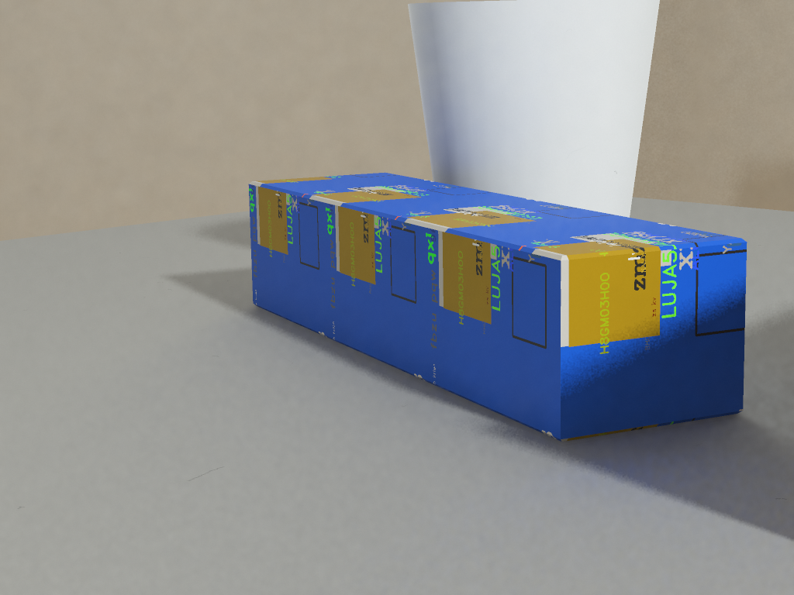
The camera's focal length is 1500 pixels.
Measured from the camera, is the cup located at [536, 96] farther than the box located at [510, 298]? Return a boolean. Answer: true
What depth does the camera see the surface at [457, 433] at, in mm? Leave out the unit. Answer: 311
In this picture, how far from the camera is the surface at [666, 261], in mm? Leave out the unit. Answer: 307
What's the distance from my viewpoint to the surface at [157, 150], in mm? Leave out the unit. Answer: 2981
